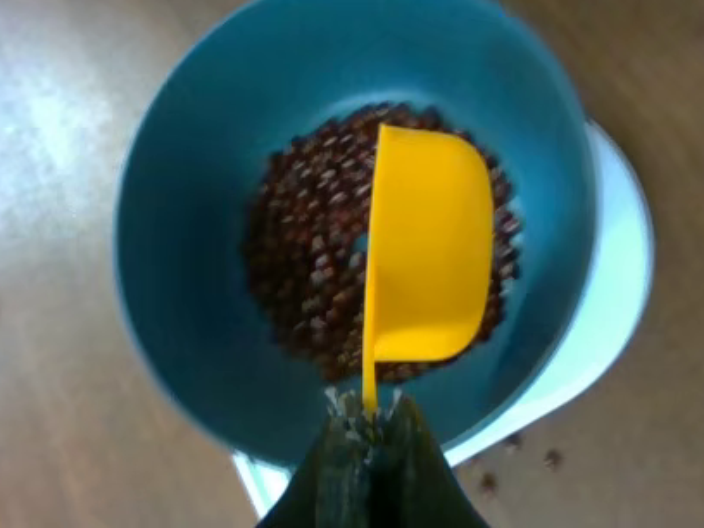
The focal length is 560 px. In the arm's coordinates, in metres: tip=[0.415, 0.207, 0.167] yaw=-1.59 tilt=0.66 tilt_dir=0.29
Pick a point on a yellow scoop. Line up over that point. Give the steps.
Yellow scoop: pixel (432, 166)
Spot straight below the gripper: (458, 369)
Gap right in the picture: about 0.004 m
Gap up in the picture: about 0.055 m
Picture right, in the arm's axes = (cos(yaw), sin(yaw)) = (cos(-1.59), sin(-1.59)) = (-0.019, -1.000)
Picture up, in the arm's axes = (-sin(yaw), cos(yaw)) = (1.000, -0.019)
Move = gap right * picture right + gap up * picture up = 0.004 * (-0.019, -1.000) + 0.055 * (1.000, -0.019) = (0.055, -0.005) m
Target = tip + move = (0.415, 0.207) + (0.055, -0.005) = (0.470, 0.202) m
Distance to move = sqrt(0.055^2 + (-0.005)^2) = 0.055 m
Lined up before moving (within 0.02 m)? 0.055 >= 0.02, so no
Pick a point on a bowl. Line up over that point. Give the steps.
Bowl: pixel (359, 37)
Spot straight below the gripper: (458, 369)
Gap right in the picture: about -0.032 m
Gap up in the picture: about 0.126 m
Picture right, in the arm's axes = (cos(yaw), sin(yaw)) = (cos(-1.59), sin(-1.59)) = (-0.019, -1.000)
Picture up, in the arm's axes = (-sin(yaw), cos(yaw)) = (1.000, -0.019)
Move = gap right * picture right + gap up * picture up = -0.032 * (-0.019, -1.000) + 0.126 * (1.000, -0.019) = (0.127, 0.030) m
Target = tip + move = (0.415, 0.207) + (0.127, 0.030) = (0.542, 0.237) m
Distance to move = sqrt(0.127^2 + 0.030^2) = 0.130 m
Lined up before moving (within 0.02 m)? 0.130 >= 0.02, so no
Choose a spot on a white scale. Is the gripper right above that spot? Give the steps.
White scale: pixel (620, 271)
Spot straight below the gripper: (458, 369)
Gap right in the picture: about 0.062 m
Gap up in the picture: about 0.037 m
Picture right, in the arm's axes = (cos(yaw), sin(yaw)) = (cos(-1.59), sin(-1.59)) = (-0.019, -1.000)
Picture up, in the arm's axes = (-sin(yaw), cos(yaw)) = (1.000, -0.019)
Move = gap right * picture right + gap up * picture up = 0.062 * (-0.019, -1.000) + 0.037 * (1.000, -0.019) = (0.036, -0.063) m
Target = tip + move = (0.415, 0.207) + (0.036, -0.063) = (0.451, 0.144) m
Distance to move = sqrt(0.036^2 + (-0.063)^2) = 0.073 m
Lined up (within 0.02 m)? 0.073 >= 0.02, so no
